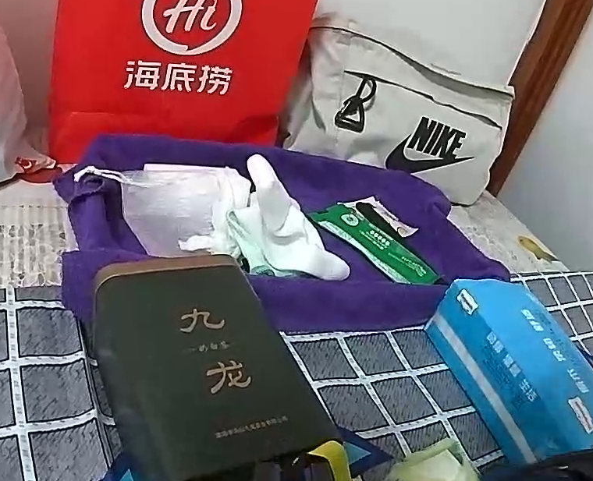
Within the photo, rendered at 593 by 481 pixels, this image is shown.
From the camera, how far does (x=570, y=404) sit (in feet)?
0.83

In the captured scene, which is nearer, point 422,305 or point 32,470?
point 32,470

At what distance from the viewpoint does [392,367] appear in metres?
0.32

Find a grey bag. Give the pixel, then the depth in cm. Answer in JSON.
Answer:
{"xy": [414, 125], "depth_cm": 52.7}

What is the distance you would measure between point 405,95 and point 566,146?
0.41 metres

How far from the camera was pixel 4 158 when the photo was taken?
34.3 centimetres

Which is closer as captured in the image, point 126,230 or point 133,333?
point 133,333

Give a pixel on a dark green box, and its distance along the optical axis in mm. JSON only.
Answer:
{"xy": [203, 376], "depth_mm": 184}

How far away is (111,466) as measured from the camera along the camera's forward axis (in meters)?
0.19

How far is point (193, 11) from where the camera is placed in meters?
0.38

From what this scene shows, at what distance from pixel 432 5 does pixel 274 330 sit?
617 mm

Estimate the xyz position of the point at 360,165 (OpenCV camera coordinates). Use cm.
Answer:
(6.9, -8.3, 51.4)

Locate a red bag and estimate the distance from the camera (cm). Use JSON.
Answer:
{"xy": [186, 18], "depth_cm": 38.2}

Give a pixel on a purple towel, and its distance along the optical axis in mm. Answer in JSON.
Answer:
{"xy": [374, 298], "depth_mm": 321}

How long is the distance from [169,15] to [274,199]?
8.01 inches

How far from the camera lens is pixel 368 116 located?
507 millimetres

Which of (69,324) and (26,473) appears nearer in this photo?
(26,473)

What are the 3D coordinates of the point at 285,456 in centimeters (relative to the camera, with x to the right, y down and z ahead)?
(-0.4, 8.1, 16.8)

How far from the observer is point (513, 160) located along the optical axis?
0.84m

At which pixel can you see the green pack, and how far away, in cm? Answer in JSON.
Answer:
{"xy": [425, 480], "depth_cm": 21.1}

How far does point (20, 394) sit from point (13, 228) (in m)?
0.16

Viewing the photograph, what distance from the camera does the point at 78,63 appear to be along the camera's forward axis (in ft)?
1.21
